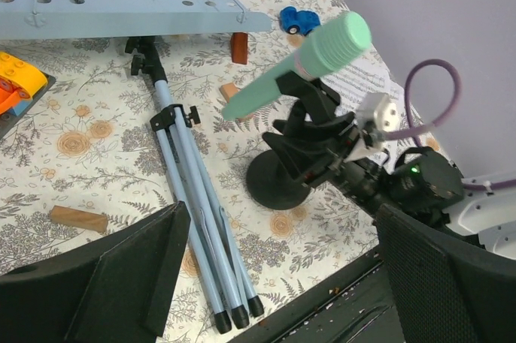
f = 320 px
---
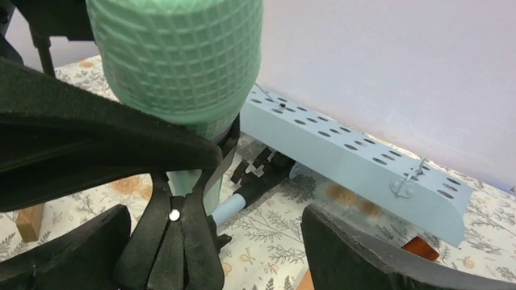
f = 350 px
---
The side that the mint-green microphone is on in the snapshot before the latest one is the right.
